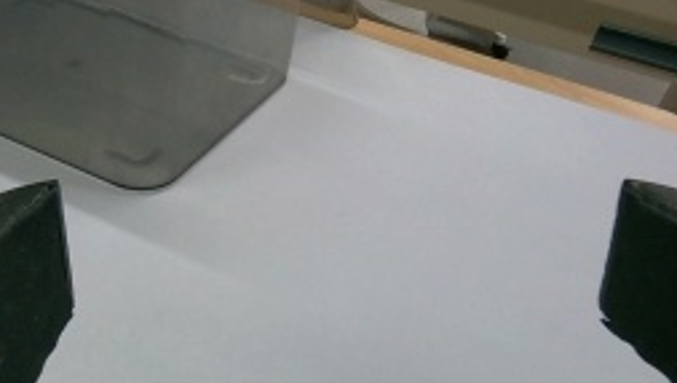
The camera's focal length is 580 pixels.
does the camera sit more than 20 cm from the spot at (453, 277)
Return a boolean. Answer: True
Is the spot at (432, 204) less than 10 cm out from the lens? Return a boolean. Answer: False
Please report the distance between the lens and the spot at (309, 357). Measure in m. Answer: Approx. 0.208 m.
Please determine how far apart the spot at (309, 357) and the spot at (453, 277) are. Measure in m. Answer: Approx. 0.081 m.
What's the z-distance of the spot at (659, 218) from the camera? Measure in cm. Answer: Approx. 8.6 cm.
